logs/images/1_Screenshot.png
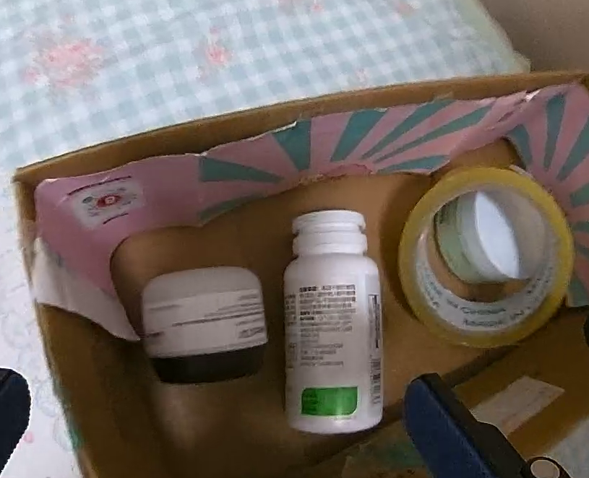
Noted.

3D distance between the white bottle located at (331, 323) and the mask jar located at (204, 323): 59 mm
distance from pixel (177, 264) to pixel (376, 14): 238 mm
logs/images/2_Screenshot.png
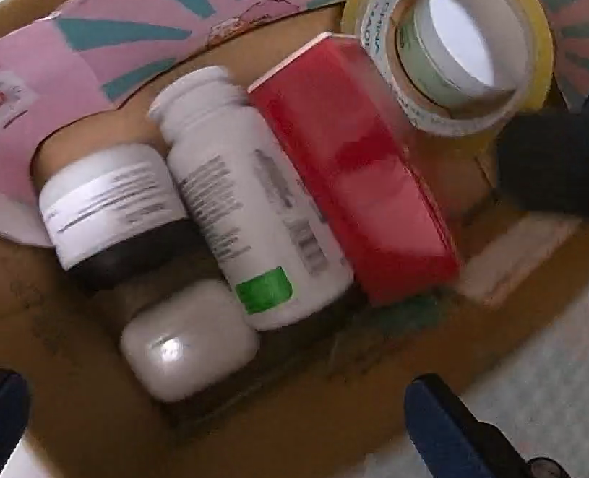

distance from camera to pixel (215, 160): 172 mm
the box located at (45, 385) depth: 124 mm
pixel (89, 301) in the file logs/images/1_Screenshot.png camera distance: 163 mm
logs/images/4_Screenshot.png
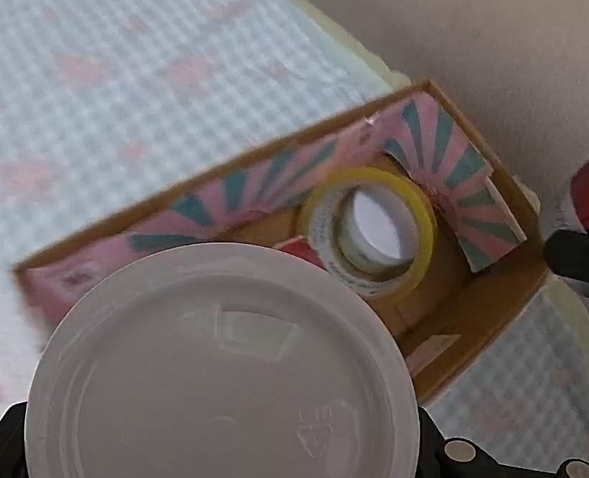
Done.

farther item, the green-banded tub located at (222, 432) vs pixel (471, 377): Pixel (471, 377)
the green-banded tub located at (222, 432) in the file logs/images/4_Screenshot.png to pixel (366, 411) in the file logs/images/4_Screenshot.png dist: 24 mm
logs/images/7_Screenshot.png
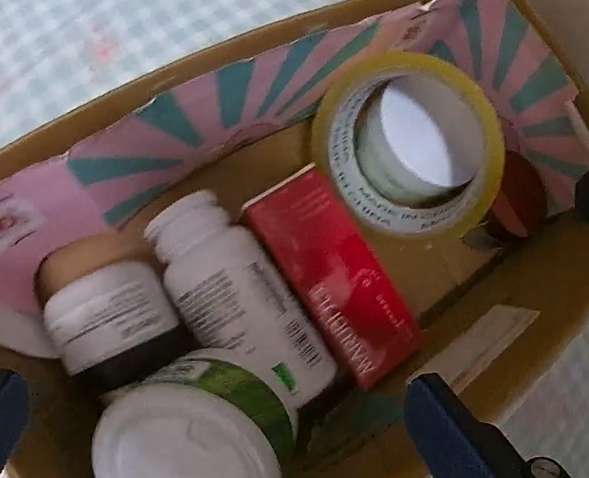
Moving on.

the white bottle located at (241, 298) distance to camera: 188 mm
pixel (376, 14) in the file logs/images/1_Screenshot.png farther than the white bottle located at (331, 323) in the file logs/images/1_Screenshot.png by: 104 mm
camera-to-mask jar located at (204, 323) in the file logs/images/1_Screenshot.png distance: 182 mm
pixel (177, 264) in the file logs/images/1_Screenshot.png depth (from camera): 228 mm
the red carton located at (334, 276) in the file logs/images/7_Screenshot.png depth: 204 mm
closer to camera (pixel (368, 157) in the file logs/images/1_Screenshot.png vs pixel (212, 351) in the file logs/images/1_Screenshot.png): Pixel (212, 351) in the file logs/images/1_Screenshot.png
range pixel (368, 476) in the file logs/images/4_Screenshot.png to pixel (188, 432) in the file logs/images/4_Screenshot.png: 32 mm
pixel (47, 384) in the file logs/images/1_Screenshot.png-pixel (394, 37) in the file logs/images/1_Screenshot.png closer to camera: Pixel (47, 384) in the file logs/images/1_Screenshot.png
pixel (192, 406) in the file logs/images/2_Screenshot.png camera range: 192 mm
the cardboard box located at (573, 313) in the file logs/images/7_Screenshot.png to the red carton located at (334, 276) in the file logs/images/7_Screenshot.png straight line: 110 mm
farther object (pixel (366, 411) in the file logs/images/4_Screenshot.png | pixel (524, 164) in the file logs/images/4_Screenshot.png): Pixel (524, 164) in the file logs/images/4_Screenshot.png
